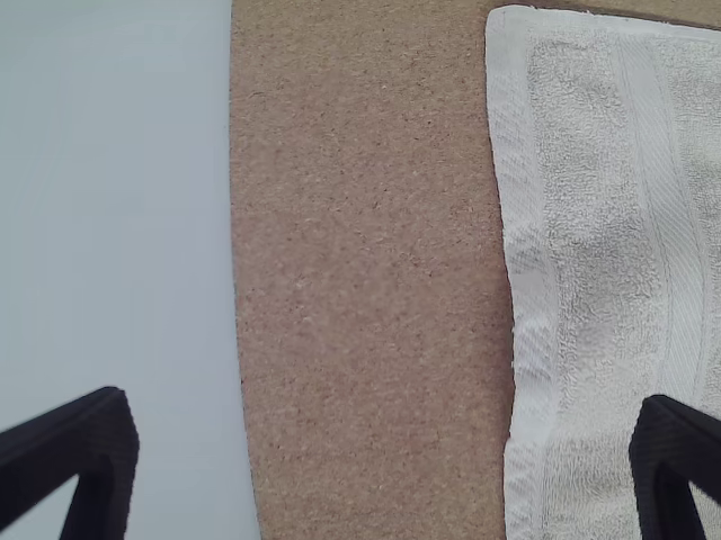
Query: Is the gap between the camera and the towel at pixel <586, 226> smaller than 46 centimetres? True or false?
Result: True
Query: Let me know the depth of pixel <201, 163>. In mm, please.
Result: 247 millimetres
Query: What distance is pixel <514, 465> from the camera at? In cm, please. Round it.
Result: 24 centimetres
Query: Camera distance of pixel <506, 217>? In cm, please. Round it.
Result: 24 centimetres
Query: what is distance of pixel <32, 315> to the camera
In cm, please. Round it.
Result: 24 centimetres
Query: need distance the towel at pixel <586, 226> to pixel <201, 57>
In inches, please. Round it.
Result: 7 inches
